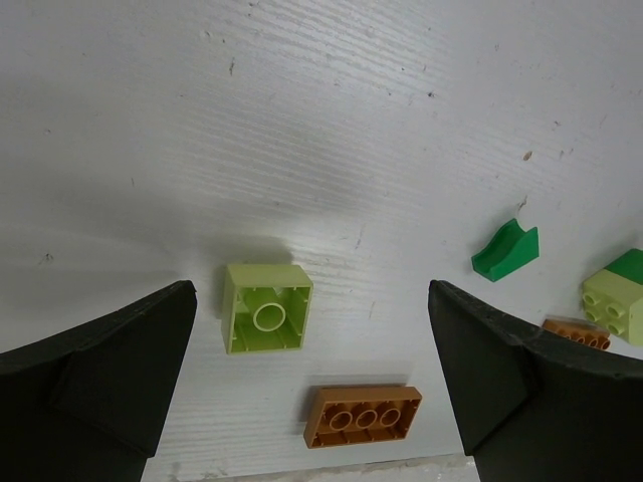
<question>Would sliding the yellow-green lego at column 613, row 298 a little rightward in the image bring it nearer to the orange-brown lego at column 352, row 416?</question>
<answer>no</answer>
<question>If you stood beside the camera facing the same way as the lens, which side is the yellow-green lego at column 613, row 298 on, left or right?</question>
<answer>right</answer>
